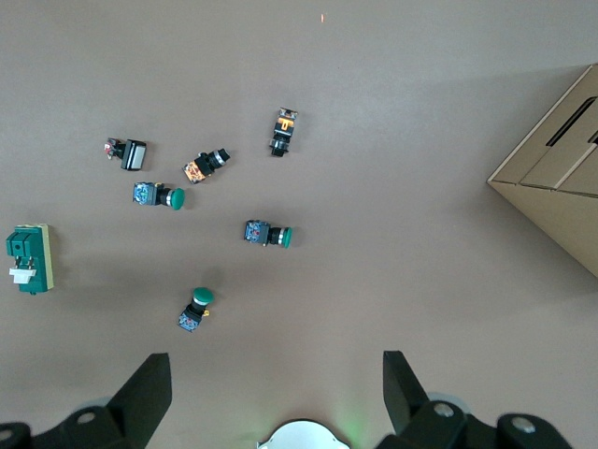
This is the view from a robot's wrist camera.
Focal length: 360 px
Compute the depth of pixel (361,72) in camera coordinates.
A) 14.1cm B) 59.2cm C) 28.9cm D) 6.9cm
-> B
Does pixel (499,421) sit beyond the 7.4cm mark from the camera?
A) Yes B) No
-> A
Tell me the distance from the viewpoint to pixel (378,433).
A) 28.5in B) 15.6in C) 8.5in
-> A
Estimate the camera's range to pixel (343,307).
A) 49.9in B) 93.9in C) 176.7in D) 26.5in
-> D
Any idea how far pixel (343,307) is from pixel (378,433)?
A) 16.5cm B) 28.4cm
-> B
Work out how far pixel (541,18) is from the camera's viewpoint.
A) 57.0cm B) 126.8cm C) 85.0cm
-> A
